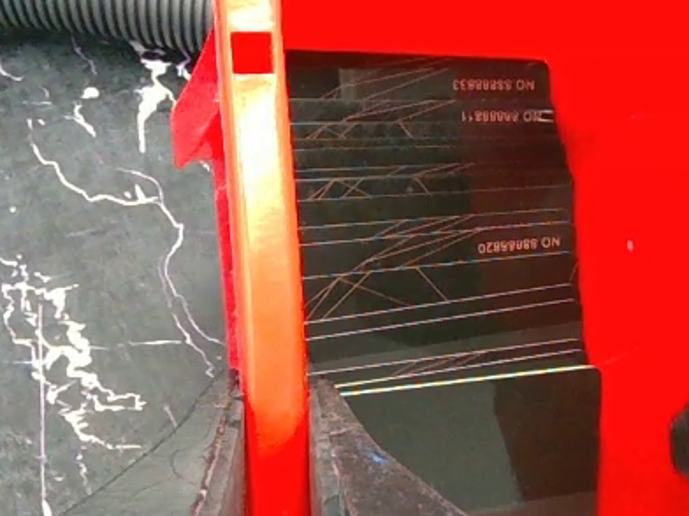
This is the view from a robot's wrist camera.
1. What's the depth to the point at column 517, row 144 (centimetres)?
20.0 cm
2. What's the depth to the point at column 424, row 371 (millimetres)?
192 mm
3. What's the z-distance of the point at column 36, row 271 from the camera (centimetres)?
27.2 cm
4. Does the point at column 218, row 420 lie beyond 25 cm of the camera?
nope
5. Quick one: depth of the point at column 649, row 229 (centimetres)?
19.0 cm
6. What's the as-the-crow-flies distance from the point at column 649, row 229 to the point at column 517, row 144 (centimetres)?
3.8 cm
